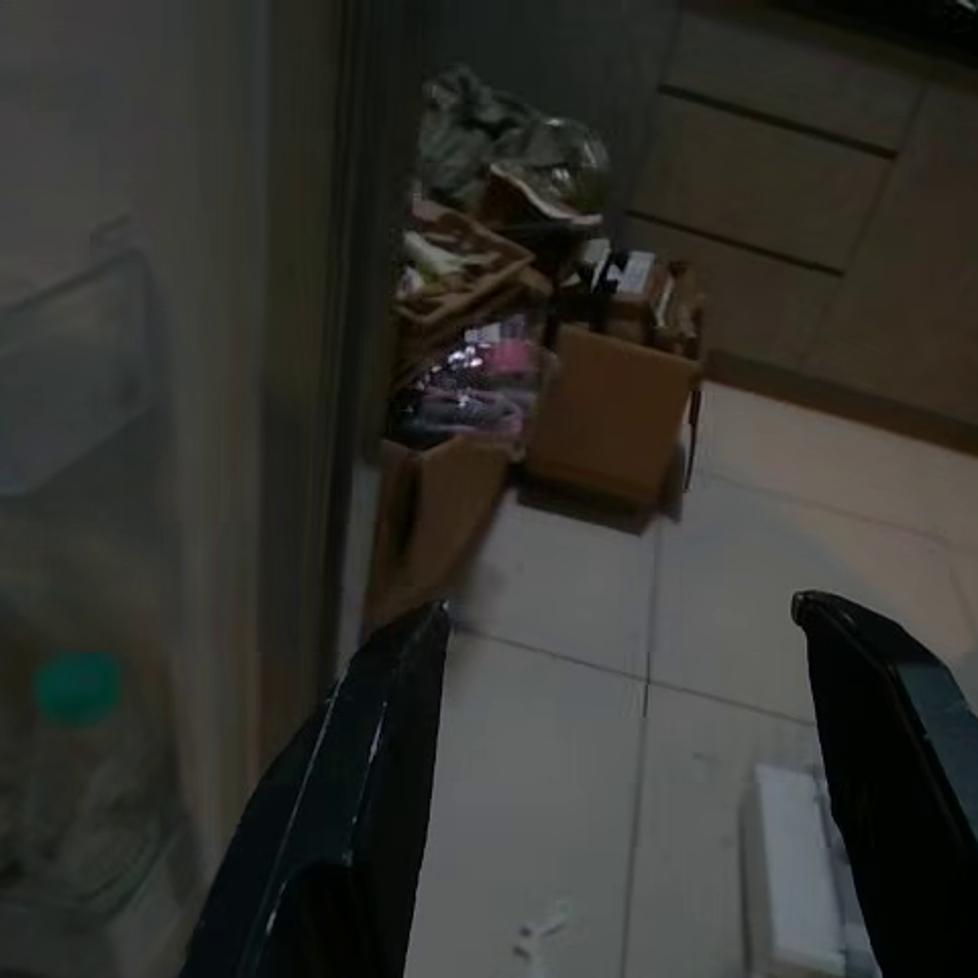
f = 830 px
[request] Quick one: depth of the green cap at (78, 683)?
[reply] approximately 318 mm
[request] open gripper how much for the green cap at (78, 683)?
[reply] approximately 32 mm
